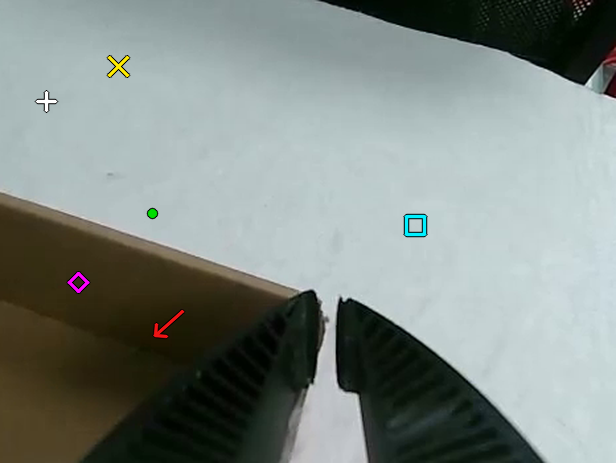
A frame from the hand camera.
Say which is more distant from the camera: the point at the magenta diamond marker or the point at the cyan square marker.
The point at the cyan square marker.
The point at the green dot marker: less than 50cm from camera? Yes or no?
Yes.
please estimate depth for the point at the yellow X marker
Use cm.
Maybe 29.2cm.
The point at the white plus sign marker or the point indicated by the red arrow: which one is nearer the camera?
Closer: the point indicated by the red arrow
